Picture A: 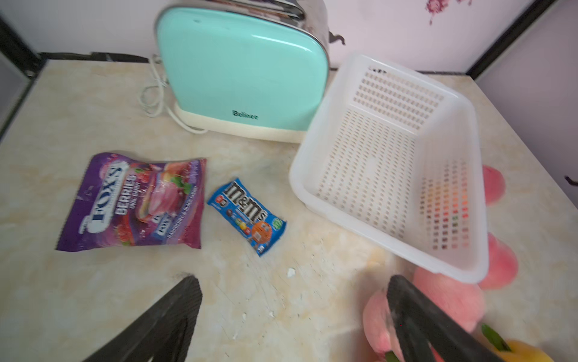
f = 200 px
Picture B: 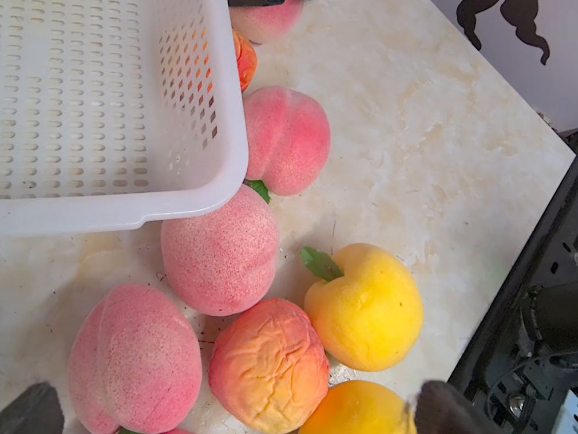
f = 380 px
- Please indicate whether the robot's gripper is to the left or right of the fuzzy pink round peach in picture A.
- left
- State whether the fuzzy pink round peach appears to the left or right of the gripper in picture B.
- left
